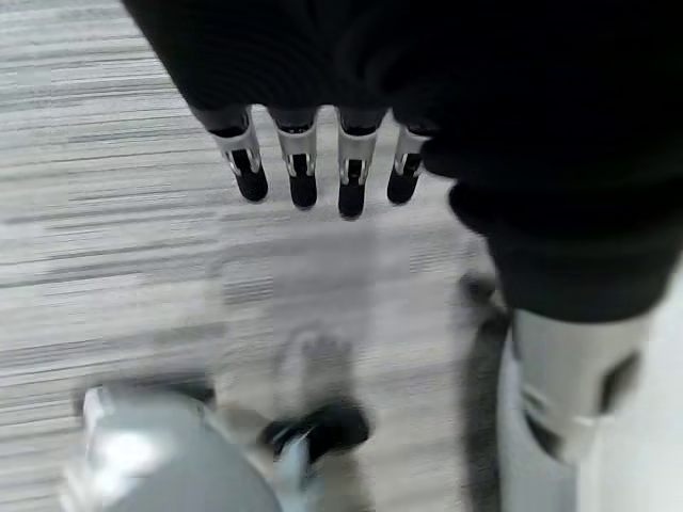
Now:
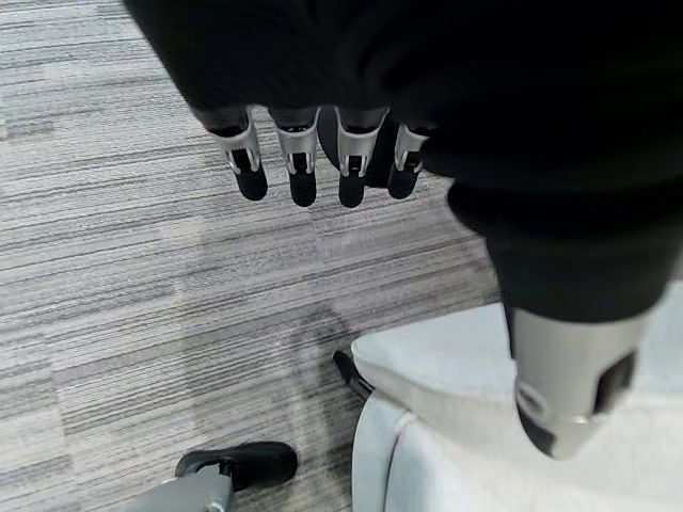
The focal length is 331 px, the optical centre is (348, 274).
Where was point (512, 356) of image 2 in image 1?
on the gripper
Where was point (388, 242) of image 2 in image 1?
hidden
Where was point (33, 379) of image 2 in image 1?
[201, 246]
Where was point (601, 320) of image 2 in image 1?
on the gripper
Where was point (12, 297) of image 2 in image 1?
[186, 171]
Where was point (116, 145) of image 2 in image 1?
hidden
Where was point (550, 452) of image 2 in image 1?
on the gripper
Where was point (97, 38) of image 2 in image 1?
out of view
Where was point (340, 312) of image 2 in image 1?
hidden
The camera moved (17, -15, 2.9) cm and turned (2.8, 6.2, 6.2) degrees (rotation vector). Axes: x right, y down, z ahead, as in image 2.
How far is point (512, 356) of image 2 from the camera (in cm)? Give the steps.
In image 1: it moves with the camera, so can't triangulate
Estimated depth ~ 9.1 cm
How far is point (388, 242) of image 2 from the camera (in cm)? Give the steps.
In image 1: hidden, so can't triangulate
Estimated depth ~ 67.3 cm
